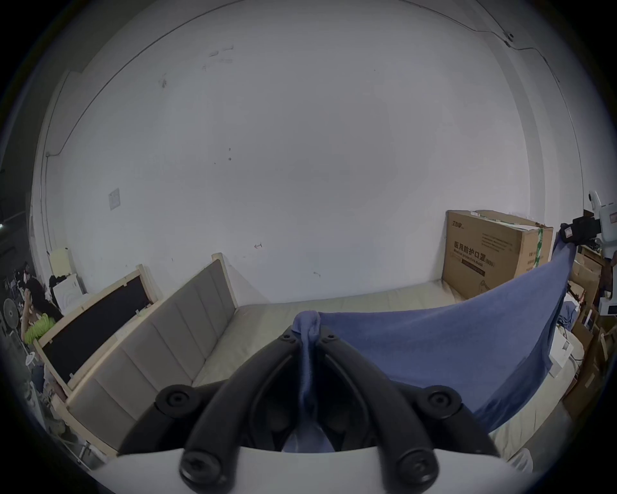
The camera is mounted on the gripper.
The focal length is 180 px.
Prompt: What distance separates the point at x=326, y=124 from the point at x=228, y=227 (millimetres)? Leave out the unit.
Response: 838

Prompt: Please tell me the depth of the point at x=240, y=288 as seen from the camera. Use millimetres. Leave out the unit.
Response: 1171

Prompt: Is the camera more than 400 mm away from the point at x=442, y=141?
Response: Yes.

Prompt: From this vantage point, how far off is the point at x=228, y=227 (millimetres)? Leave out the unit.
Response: 1054

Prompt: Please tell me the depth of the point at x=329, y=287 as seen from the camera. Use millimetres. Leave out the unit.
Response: 1149

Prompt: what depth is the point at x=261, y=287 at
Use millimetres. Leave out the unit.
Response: 1164

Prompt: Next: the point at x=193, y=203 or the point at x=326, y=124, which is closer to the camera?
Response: point at x=326, y=124

